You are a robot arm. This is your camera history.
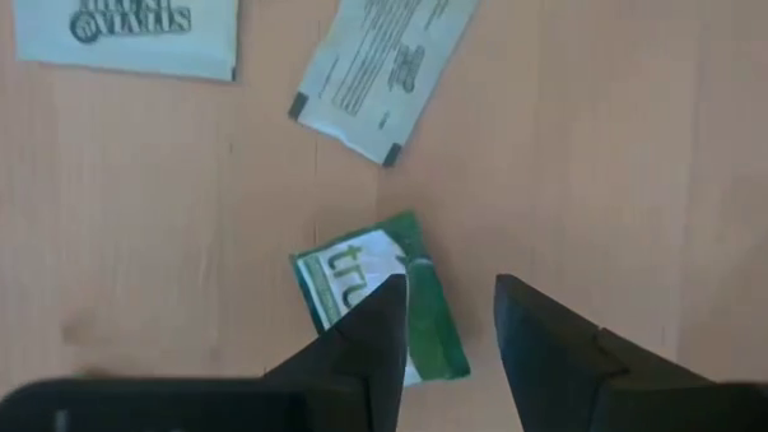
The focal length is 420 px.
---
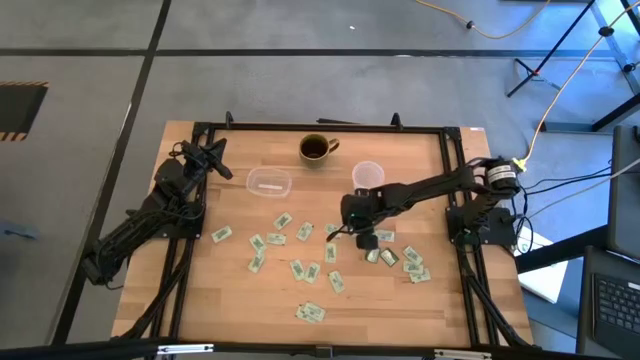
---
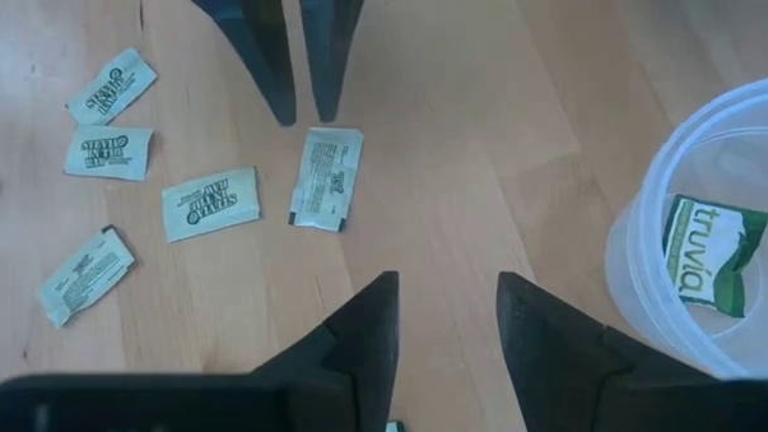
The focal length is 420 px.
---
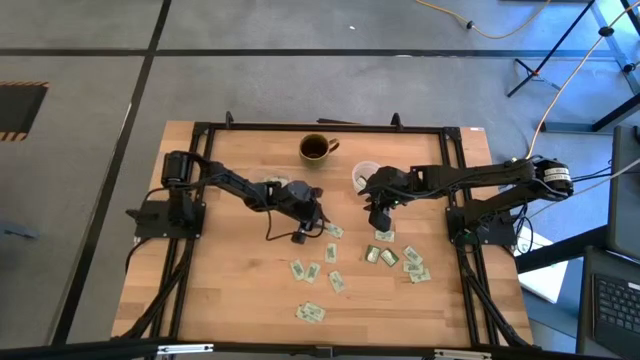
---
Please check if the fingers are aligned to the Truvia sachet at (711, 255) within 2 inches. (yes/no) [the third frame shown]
No.
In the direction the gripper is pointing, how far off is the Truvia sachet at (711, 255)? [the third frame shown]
3.2 inches.
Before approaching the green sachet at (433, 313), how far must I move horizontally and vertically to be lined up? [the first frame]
Left: 0.1 inches, down: 0.4 inches.
